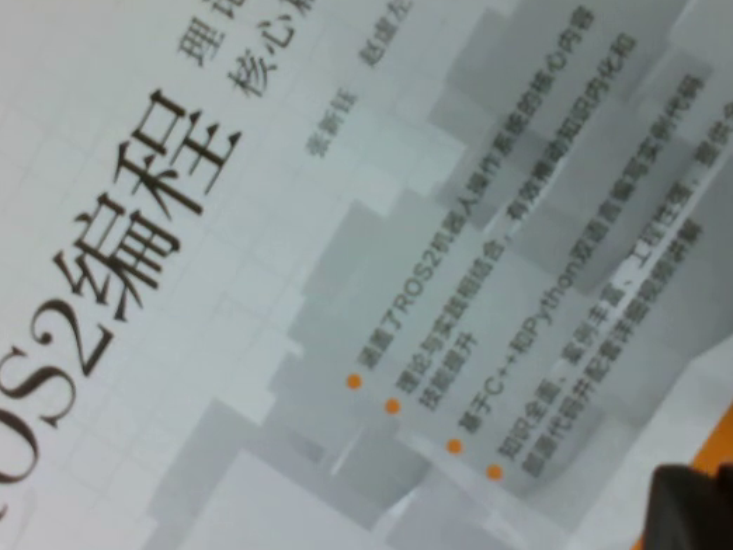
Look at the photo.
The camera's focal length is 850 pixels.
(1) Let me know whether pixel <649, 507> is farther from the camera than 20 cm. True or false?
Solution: false
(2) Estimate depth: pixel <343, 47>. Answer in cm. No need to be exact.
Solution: approx. 16 cm
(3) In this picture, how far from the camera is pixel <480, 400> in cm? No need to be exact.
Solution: approx. 16 cm
